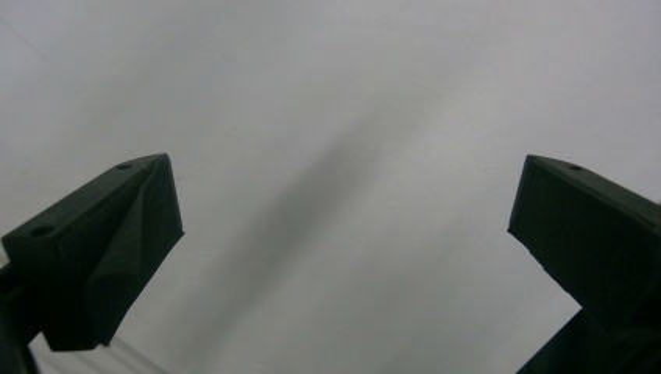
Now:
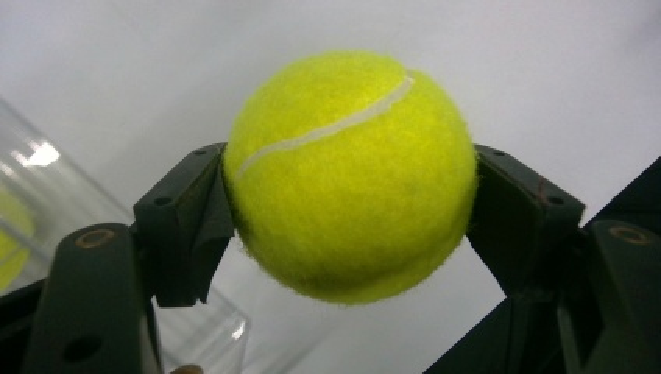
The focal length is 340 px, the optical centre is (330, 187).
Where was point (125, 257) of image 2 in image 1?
on the gripper
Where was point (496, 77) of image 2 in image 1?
[507, 89]
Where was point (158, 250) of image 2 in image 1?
on the gripper
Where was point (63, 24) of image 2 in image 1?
out of view
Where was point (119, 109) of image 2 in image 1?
[19, 155]
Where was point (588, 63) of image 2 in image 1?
[623, 65]
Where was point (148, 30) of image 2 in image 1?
[50, 50]
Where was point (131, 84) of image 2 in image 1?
[33, 122]
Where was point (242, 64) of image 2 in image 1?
[178, 89]
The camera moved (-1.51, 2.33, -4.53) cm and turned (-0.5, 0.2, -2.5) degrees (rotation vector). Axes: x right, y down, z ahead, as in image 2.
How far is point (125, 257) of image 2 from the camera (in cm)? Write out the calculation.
Match in image 1: it moves with the camera, so can't triangulate
Depth by eye ≈ 6.5 cm
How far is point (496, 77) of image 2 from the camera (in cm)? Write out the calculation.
Match in image 1: (507, 89)
Lens distortion: small
Without the rotation = (507, 89) rotated by (0.5, -0.2, 2.5) degrees = (510, 94)
Disparity in y = 94 - 77 = 17 px
Pixels from centre = 94 - 187 = -93 px
Depth = (focal length · move down - pixels from centre · move ahead) / disparity = (340 · 2.33 - (-93) · (-4.53)) / 17 = (792.2 - 421.29) / 17 = 370.91 / 17 = 21.8 cm
